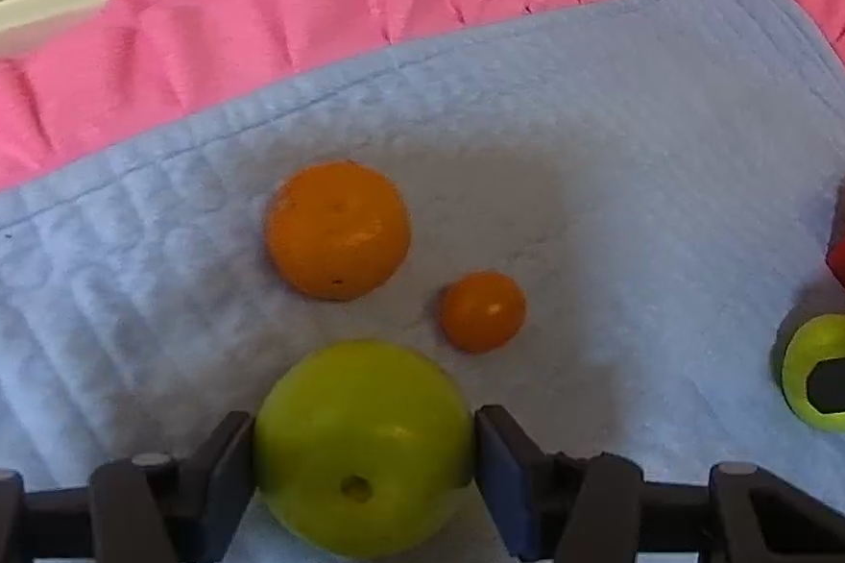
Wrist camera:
### Is the width of the small orange @ (338, 225) above 80 millimetres?
1) No
2) Yes
1

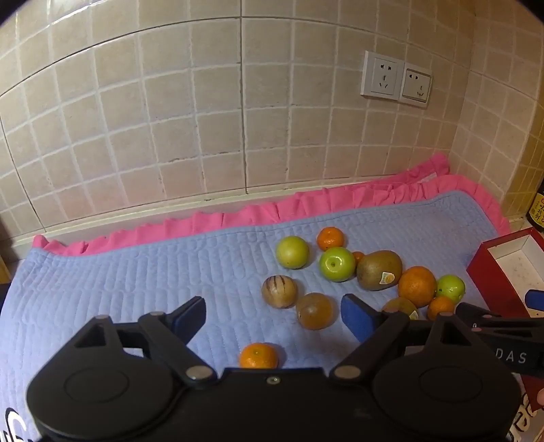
### Is the width of the striped fruit @ (280, 290) above 20 millimetres?
1) Yes
2) No
1

